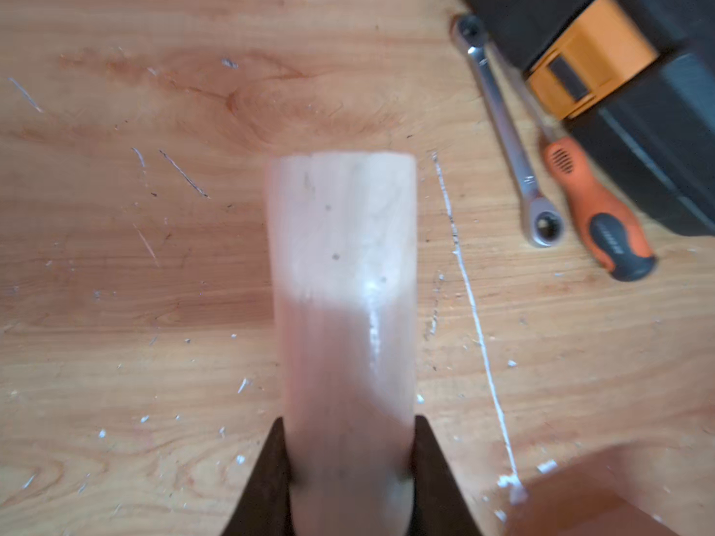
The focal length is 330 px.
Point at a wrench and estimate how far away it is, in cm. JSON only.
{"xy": [544, 226], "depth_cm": 19.2}
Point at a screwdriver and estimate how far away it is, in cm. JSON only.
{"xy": [609, 228], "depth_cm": 17.6}
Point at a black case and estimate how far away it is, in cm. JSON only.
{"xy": [706, 135], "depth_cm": 14.9}
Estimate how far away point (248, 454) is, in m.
0.158
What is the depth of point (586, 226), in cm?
18.5
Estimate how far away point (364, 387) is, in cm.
7.1
